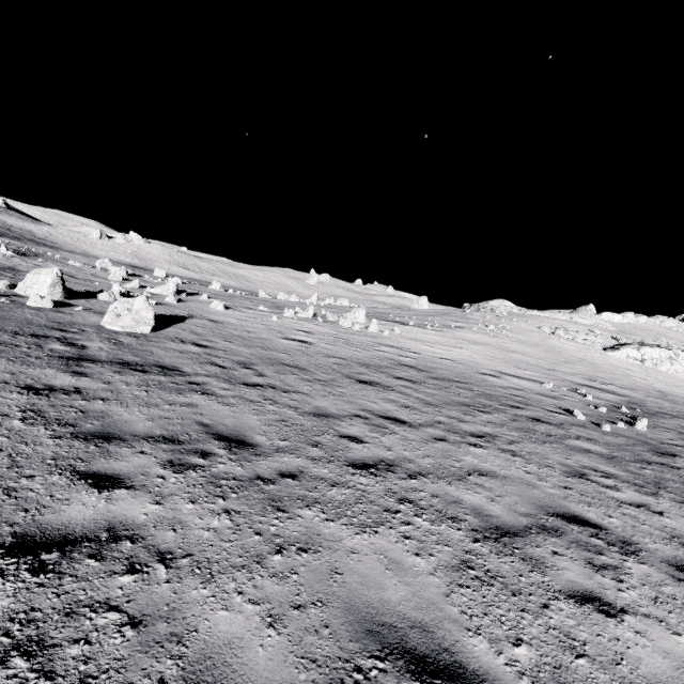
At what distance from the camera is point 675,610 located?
13.2 feet

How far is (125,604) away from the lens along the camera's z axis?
8.86ft

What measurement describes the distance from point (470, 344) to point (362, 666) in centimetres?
2587

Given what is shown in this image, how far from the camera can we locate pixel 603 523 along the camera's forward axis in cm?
567

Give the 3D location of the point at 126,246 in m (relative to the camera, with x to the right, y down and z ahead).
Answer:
(-48.25, -21.43, 76.62)

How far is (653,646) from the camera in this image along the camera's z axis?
3.44 m

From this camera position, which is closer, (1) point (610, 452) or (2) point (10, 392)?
(2) point (10, 392)

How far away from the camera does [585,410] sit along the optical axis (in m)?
13.9

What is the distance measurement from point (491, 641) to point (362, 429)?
454 cm

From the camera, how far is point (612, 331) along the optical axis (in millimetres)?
47781

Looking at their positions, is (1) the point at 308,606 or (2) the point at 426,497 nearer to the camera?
(1) the point at 308,606

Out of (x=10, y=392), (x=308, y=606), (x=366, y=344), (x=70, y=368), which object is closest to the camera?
(x=308, y=606)

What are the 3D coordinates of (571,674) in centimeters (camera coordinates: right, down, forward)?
(198, 287, 295)

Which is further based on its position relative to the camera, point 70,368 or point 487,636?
point 70,368

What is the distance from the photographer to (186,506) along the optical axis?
3.95m

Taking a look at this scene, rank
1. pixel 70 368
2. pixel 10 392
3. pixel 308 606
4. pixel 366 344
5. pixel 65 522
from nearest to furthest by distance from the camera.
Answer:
pixel 308 606 → pixel 65 522 → pixel 10 392 → pixel 70 368 → pixel 366 344

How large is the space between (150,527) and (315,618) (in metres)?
1.90

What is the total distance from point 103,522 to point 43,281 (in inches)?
601

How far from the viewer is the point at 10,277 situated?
57.7 ft

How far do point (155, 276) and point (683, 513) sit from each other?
4654 centimetres

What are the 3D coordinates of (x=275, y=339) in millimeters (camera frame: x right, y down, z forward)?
(-3102, -124, 15883)

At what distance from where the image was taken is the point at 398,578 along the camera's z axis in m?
3.58

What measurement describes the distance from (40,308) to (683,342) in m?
76.0
